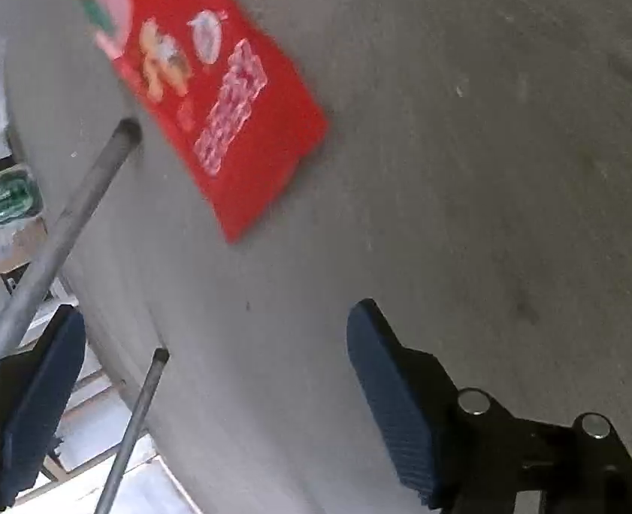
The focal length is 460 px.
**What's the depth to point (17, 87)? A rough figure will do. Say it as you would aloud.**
six hundred seventy-three millimetres

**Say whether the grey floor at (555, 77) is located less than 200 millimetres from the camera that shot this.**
yes

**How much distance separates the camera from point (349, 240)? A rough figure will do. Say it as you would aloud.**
two hundred seventeen millimetres

